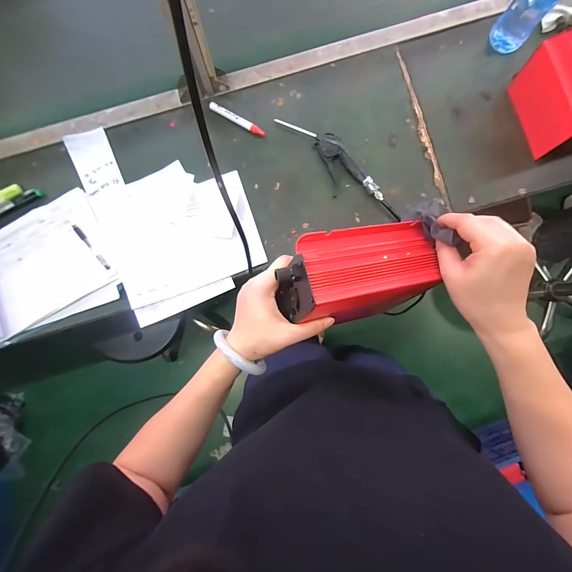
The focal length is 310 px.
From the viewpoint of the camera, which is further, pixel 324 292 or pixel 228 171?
pixel 228 171

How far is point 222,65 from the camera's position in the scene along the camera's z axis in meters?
0.803

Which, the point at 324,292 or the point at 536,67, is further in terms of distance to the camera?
the point at 536,67

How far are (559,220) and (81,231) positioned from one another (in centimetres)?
147.8

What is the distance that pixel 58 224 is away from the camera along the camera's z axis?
2.050ft

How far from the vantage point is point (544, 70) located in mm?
525

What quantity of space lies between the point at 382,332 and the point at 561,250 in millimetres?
792

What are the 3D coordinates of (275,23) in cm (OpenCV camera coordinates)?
(-3.0, -72.3, 84.4)

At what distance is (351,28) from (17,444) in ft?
5.934

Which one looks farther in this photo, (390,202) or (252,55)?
(252,55)

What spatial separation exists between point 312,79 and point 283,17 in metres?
0.371

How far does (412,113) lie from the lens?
0.644 meters

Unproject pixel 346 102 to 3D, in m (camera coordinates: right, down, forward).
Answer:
(0.127, -0.386, 0.644)

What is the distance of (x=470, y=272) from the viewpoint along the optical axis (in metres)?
0.292

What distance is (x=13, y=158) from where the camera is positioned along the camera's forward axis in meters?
0.663

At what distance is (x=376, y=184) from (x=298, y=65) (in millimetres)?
303

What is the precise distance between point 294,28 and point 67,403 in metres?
1.613

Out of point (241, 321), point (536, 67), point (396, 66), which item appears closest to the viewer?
point (241, 321)

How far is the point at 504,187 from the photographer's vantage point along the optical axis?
0.635 m

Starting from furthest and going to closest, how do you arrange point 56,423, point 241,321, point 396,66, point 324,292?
point 56,423 → point 396,66 → point 241,321 → point 324,292

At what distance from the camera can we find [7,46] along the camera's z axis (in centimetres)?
67.6

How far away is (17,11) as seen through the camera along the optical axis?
671mm

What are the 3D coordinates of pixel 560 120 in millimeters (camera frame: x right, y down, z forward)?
(475, -287, 531)
